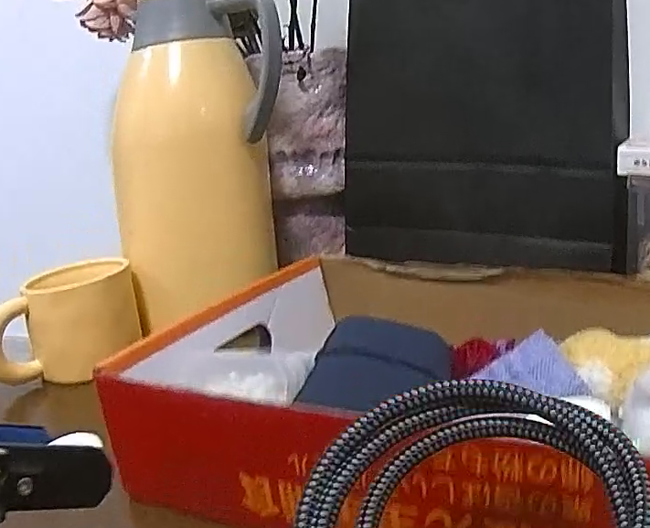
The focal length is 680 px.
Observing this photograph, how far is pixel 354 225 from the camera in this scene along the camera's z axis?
65.8 cm

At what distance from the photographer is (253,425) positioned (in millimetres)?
270

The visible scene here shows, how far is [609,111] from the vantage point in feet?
1.649

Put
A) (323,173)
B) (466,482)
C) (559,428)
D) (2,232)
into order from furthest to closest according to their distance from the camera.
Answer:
(2,232), (323,173), (466,482), (559,428)

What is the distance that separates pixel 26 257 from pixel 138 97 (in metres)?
0.703

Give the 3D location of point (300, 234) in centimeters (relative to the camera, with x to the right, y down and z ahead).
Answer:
(-2.5, -3.0, 69.0)

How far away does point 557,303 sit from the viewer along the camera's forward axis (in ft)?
1.381

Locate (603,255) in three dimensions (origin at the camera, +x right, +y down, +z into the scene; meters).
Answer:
(0.227, -0.011, 0.530)

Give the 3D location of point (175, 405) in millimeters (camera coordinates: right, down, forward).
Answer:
(-67, 59, 290)

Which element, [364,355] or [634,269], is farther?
[634,269]

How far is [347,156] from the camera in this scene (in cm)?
64.9

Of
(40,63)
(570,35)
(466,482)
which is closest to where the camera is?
(466,482)

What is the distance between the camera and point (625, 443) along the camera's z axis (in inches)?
5.43

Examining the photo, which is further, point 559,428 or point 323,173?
point 323,173

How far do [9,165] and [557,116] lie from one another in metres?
0.941

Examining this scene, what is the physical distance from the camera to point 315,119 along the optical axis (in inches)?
25.69

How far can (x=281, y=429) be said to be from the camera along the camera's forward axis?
263 millimetres

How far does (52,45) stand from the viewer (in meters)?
0.988

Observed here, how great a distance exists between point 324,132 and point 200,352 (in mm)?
327

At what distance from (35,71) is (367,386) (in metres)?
0.949

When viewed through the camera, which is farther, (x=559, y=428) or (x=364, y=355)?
(x=364, y=355)

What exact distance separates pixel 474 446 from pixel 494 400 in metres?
0.073

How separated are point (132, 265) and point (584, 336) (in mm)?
382
